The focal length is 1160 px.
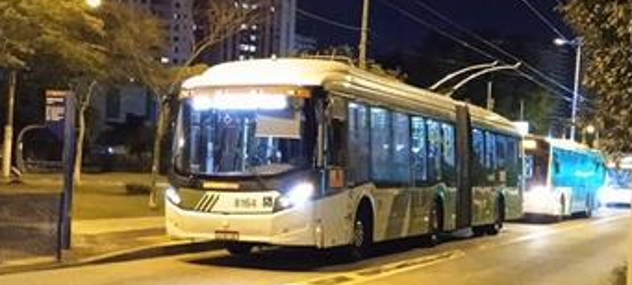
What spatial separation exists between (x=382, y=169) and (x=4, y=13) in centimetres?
756

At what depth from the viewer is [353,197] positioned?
20208 millimetres

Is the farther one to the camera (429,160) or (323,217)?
(429,160)

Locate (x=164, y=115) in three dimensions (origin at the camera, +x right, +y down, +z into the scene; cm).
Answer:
(-287, -51, 2176)

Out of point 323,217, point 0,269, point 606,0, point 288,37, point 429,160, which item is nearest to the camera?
point 606,0

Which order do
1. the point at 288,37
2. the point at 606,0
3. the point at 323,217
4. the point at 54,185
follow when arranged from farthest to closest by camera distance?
1. the point at 288,37
2. the point at 54,185
3. the point at 323,217
4. the point at 606,0

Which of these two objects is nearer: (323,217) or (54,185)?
(323,217)

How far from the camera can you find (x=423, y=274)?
19.1 meters

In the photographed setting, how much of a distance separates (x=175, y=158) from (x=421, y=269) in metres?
4.62

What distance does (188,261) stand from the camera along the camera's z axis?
63.9 feet

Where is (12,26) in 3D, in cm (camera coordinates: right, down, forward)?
(-578, -221, 2168)

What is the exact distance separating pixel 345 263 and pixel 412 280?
268 cm

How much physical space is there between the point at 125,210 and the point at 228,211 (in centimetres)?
923

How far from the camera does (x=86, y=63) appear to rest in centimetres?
2460

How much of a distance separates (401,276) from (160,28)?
21.2 metres

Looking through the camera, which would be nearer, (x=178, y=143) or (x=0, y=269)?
(x=0, y=269)

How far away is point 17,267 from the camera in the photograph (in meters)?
16.4

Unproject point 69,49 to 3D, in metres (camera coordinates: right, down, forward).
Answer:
(-4.92, -1.87, 22.86)

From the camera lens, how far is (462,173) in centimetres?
2764

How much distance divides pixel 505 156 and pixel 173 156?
15896 millimetres

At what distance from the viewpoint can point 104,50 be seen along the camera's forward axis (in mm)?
29320

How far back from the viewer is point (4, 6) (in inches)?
817

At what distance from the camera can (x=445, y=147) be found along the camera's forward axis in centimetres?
2629
